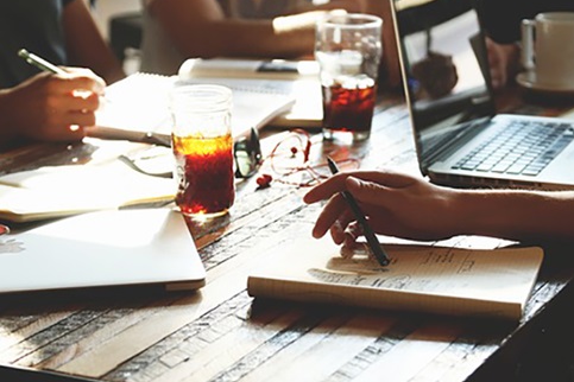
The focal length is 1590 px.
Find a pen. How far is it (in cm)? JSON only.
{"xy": [363, 222], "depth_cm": 143.4}
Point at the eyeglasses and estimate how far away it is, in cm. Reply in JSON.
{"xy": [165, 159], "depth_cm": 171.9}
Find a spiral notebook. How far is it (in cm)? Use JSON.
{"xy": [153, 115], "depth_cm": 187.2}
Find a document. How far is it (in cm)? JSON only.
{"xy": [402, 277], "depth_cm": 137.4}
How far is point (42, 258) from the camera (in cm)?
141.3
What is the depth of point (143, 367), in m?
1.261
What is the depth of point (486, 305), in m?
1.319
